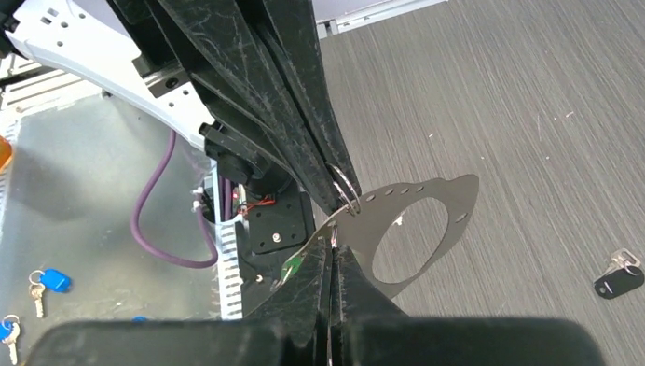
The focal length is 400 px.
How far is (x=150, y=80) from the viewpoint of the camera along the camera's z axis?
174 millimetres

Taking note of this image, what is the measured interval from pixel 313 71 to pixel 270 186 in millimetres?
363

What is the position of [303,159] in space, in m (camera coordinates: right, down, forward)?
(-0.007, -0.008, 0.145)

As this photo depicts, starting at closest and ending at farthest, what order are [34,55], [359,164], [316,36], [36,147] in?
1. [316,36]
2. [34,55]
3. [359,164]
4. [36,147]

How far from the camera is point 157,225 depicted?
1.803 ft

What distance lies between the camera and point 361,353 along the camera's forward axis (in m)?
0.037

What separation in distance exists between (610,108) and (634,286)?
0.702 ft

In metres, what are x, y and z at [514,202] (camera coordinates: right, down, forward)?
(0.218, 0.022, 0.447)

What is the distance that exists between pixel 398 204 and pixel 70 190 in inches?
23.58

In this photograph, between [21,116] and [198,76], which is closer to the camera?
[198,76]

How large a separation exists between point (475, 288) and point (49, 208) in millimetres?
600

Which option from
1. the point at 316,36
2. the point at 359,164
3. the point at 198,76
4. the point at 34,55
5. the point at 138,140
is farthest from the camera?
the point at 138,140

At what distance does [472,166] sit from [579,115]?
5.67 inches

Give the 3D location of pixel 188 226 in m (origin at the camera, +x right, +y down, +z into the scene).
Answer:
(-0.176, 0.058, 0.536)

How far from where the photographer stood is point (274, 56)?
0.442ft

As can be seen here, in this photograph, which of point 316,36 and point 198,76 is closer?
point 316,36

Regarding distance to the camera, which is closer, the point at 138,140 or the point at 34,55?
the point at 34,55

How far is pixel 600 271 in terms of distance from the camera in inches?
15.51

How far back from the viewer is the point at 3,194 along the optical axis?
0.638 m

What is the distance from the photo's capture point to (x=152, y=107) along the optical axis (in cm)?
39.8

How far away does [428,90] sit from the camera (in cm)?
54.3

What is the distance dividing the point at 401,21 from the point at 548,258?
397mm

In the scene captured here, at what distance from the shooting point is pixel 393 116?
0.537m
